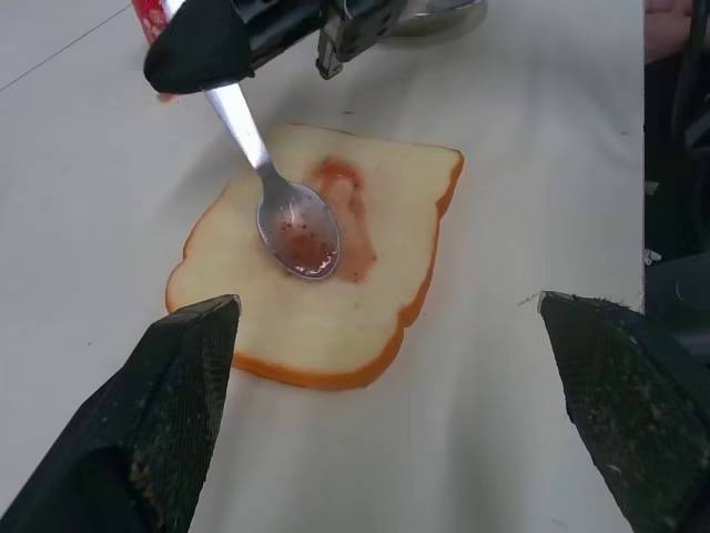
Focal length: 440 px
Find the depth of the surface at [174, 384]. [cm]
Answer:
7 cm
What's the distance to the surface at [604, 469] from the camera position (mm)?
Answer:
75 mm
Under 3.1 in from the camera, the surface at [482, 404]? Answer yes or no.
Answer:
no
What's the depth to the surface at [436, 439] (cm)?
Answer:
15 cm
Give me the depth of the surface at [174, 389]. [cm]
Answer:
7 cm
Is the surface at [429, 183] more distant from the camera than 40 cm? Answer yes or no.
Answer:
no
